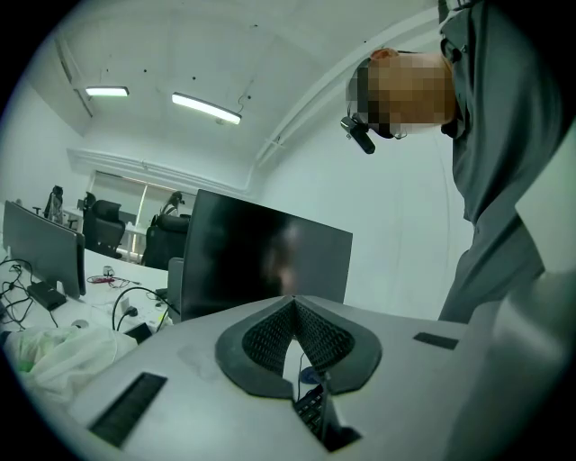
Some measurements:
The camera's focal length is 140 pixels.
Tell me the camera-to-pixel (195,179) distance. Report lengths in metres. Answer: 2.37 m
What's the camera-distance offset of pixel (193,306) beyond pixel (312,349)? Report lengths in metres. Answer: 0.19 m
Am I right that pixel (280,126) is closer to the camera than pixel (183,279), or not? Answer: no
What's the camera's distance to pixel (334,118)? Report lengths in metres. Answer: 1.48 m
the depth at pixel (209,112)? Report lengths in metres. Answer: 1.50 m
